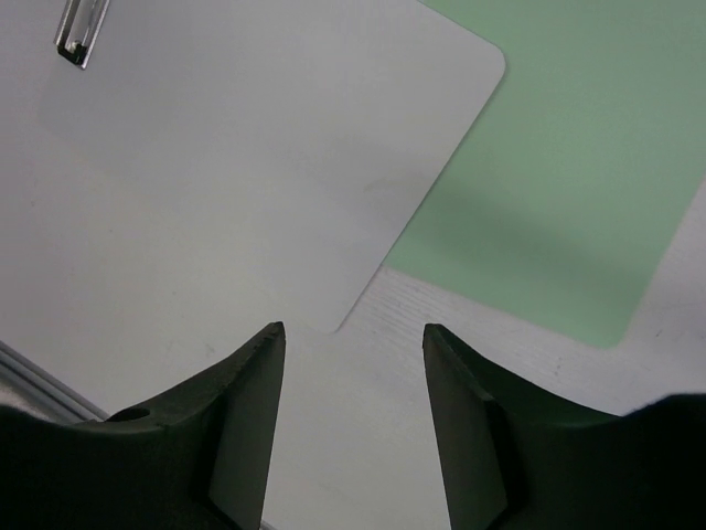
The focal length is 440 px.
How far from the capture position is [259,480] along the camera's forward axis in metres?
0.11

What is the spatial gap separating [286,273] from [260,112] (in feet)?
0.38

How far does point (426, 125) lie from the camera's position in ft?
0.89

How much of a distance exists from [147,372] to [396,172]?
0.27 metres

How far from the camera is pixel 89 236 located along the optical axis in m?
0.36

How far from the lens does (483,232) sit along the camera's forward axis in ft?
0.90

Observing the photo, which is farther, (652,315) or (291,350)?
(291,350)

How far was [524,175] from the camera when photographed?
261mm

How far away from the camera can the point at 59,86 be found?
346 millimetres

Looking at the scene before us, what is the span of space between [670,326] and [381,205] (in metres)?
0.19

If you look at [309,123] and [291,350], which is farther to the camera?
[291,350]

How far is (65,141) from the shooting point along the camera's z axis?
1.160ft

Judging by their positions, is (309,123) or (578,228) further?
(309,123)

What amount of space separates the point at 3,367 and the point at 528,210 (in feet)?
1.61

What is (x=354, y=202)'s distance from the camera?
29.3 centimetres

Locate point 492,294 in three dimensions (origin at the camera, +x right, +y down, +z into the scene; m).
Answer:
(0.086, 0.017, 0.278)

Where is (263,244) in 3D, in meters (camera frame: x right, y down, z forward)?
(-0.070, -0.017, 0.318)

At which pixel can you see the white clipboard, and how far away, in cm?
(221, 166), 31.7 cm
